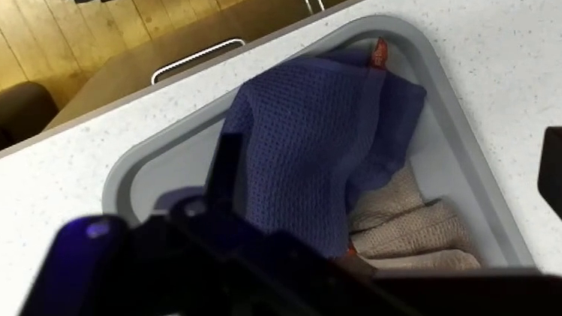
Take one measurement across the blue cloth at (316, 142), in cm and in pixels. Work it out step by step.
True size ≈ 14.2 cm
Edges: (238, 92), (383, 185)
Apparent size = √((383 − 238)² + (185 − 92)²) = 172 px
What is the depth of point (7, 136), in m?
0.917
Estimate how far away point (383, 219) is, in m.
0.477
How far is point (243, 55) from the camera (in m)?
0.449
